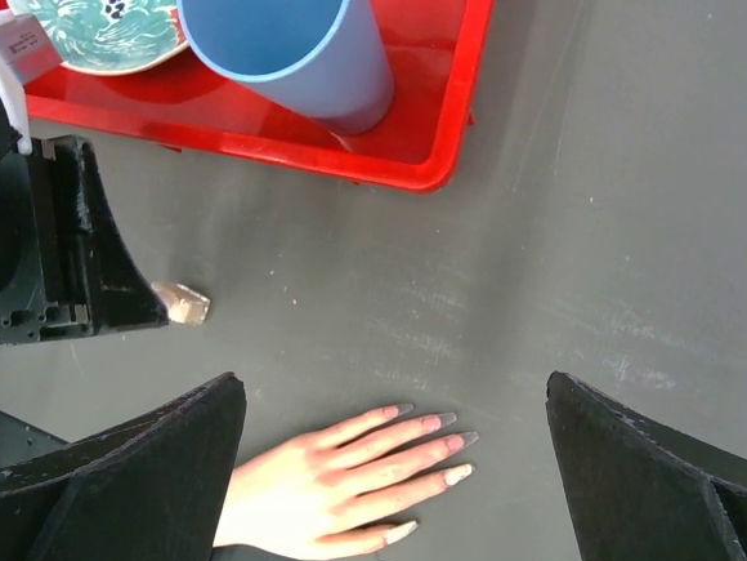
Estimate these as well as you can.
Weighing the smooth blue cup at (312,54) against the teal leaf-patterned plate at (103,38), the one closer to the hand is the smooth blue cup.
